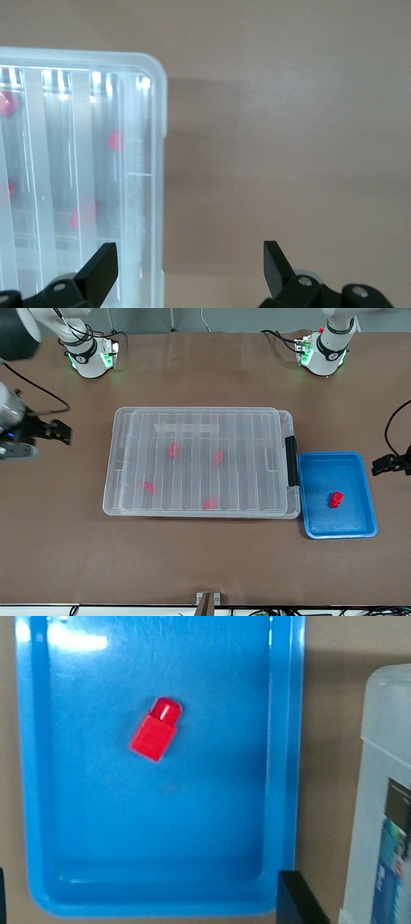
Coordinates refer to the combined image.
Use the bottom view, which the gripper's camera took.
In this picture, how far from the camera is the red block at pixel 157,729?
Roughly 17.0 inches.
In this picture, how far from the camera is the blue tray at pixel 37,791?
Roughly 17.4 inches.
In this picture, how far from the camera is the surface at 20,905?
Roughly 19.5 inches.
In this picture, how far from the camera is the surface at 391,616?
Roughly 18.1 inches.
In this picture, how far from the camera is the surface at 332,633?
Roughly 18.0 inches.
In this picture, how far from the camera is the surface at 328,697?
Roughly 18.6 inches.
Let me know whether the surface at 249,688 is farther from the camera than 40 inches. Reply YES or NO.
NO.
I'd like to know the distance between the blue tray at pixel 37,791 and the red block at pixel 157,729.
Roughly 5.2 inches.
